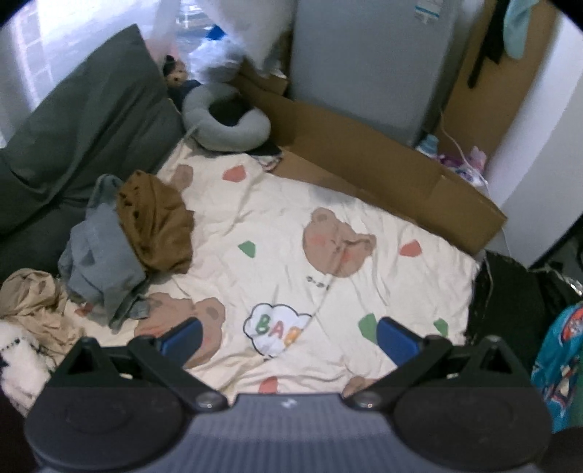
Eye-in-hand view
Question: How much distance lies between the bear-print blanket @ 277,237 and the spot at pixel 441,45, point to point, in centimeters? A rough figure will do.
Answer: ~70 cm.

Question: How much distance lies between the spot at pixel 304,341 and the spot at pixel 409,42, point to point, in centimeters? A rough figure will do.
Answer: ~80 cm.

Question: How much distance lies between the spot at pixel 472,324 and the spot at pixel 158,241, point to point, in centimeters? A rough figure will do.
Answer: ~80 cm.

